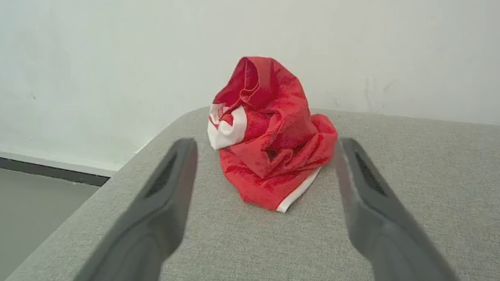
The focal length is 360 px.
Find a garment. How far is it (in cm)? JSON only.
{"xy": [270, 136], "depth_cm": 32.4}
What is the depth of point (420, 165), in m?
0.38
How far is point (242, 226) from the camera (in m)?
0.32
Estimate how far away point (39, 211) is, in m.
0.94
